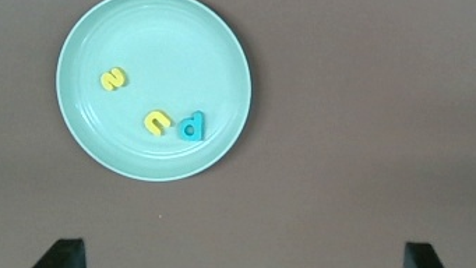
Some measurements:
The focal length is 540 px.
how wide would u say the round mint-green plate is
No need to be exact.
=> 20 cm
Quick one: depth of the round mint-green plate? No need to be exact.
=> 56 cm
